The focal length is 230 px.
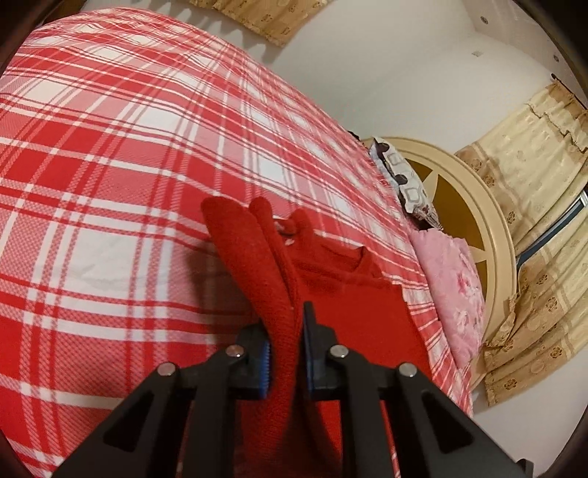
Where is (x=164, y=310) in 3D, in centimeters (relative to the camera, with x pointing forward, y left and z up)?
(11.8, 7.5, -3.6)

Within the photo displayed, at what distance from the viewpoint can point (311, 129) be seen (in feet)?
1.89

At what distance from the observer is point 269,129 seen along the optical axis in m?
0.37

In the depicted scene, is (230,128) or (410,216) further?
(410,216)

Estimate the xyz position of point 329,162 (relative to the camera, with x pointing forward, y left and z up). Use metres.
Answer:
(0.494, -0.099, 0.208)

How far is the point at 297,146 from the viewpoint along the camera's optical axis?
1.339ft

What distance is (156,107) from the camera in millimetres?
186

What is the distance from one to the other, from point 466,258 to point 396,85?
1.70 meters

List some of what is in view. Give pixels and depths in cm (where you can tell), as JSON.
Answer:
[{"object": "round beige headboard", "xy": [493, 235]}, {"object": "patterned pillow", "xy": [408, 184], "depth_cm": 98.4}, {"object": "pink floral pillow", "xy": [456, 291], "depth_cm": 65.5}]

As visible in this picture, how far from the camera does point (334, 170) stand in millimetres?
486

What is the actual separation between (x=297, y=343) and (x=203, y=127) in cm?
25.5

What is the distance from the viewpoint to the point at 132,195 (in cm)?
13.4

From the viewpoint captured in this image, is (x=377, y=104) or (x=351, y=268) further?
(x=377, y=104)

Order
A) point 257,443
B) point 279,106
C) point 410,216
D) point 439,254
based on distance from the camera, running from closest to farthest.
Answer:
1. point 257,443
2. point 279,106
3. point 439,254
4. point 410,216

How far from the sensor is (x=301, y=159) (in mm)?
389

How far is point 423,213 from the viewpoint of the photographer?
0.98 metres

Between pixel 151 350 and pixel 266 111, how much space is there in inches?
18.43

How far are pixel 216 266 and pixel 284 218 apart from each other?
0.375ft
